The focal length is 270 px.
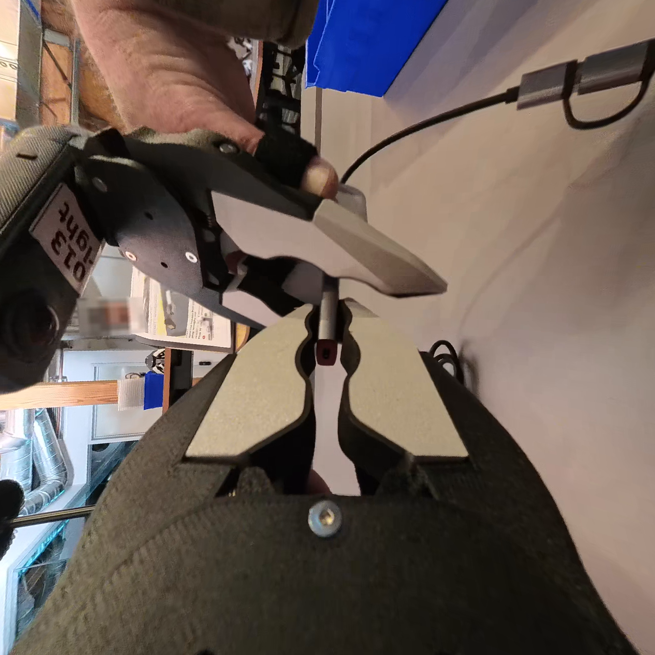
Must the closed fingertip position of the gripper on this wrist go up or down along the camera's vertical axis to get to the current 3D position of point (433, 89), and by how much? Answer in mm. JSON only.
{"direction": "up", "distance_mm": 226}

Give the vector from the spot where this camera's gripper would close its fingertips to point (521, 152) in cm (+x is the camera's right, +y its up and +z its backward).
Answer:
(13.3, 11.0, -4.7)

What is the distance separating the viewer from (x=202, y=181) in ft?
0.33

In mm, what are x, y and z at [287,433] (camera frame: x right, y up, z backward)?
(-10, -26, -68)

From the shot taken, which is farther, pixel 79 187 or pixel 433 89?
pixel 433 89

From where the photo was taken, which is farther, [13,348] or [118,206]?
[118,206]

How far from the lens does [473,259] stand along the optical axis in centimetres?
22.4

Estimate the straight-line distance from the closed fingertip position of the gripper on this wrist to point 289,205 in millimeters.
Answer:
57

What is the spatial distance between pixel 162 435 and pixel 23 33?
454.0 cm

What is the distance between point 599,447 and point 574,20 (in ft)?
0.80

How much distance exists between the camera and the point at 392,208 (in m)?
0.34

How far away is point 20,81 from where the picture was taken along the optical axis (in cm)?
245.8

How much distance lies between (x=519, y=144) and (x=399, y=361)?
20.3 centimetres

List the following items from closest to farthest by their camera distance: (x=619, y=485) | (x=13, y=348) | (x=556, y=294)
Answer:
1. (x=13, y=348)
2. (x=619, y=485)
3. (x=556, y=294)

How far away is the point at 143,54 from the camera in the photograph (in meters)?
0.13

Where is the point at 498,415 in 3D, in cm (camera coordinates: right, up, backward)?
(12.4, -6.4, -20.0)

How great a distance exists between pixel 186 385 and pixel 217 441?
1.84 m

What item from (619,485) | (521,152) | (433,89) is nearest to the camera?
(619,485)

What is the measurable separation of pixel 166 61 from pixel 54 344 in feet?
0.46

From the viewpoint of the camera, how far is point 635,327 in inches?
5.29

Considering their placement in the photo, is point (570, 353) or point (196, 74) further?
point (570, 353)

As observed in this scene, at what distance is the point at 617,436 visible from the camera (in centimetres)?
13.9

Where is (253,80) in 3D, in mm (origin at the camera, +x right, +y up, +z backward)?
(-547, 1835, -2043)

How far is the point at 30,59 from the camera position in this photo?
2.60m

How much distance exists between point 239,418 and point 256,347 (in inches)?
1.19

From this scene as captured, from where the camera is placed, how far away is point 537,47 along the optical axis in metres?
0.18

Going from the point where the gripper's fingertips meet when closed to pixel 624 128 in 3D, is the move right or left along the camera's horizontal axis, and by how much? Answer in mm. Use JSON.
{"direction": "right", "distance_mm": 151}
